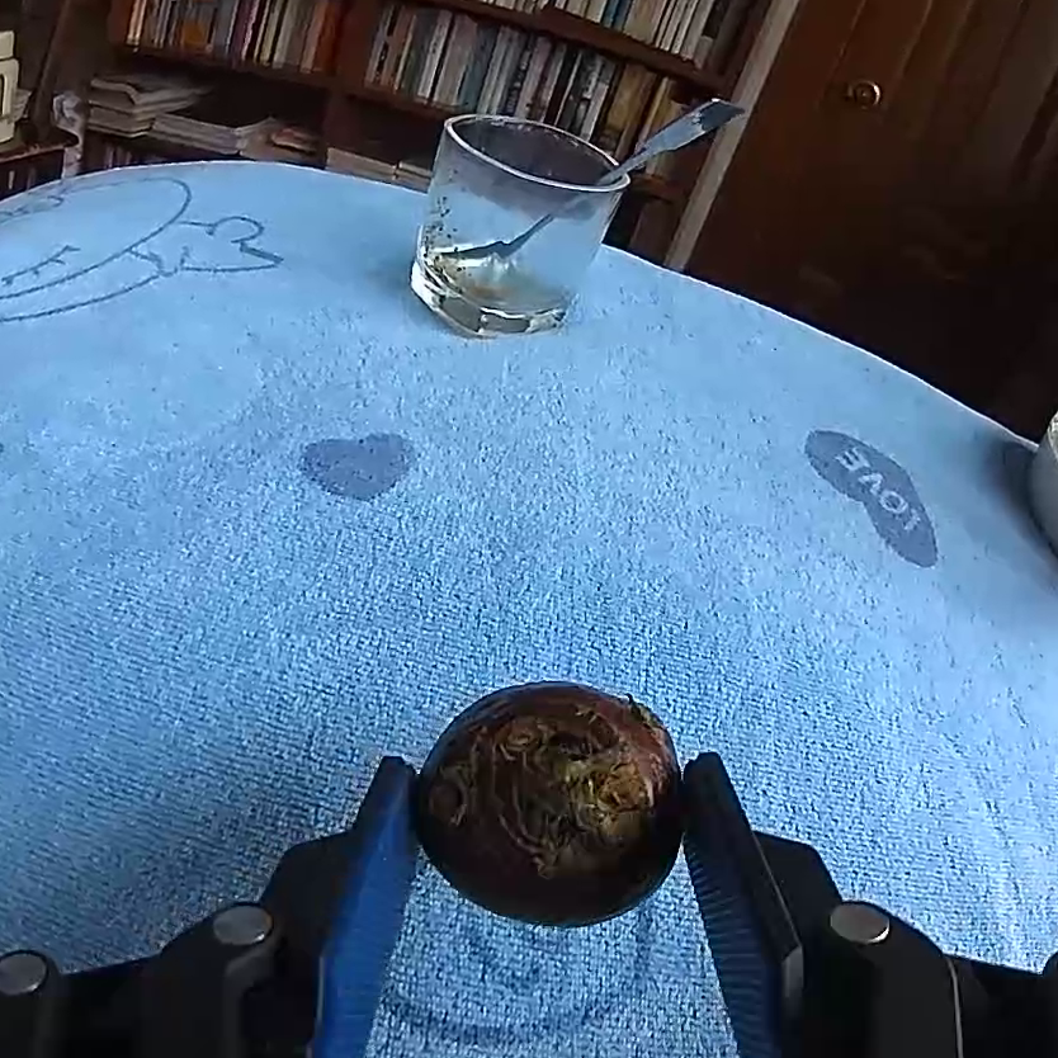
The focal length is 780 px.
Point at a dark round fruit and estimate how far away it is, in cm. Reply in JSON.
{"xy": [547, 794], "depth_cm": 11.0}
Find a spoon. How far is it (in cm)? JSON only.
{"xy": [477, 263], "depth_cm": 29.0}
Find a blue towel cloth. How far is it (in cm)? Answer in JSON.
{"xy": [53, 589], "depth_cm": 15.3}
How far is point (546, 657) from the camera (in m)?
0.191
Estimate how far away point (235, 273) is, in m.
0.271
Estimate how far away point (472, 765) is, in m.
0.114
